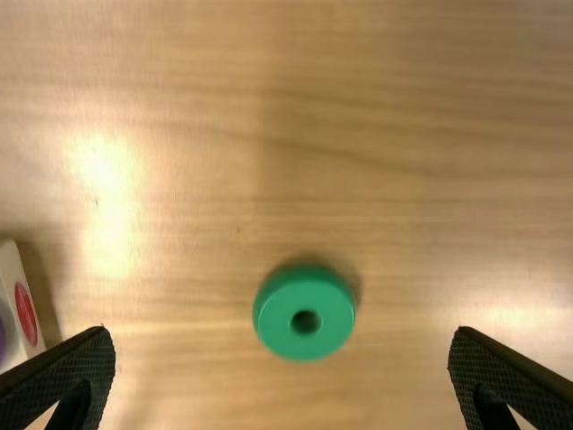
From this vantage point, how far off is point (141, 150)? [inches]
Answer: 6.8 inches.
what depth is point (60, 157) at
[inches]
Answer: Approximately 6.7 inches.
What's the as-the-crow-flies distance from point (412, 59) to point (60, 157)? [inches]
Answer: 7.1 inches or so.
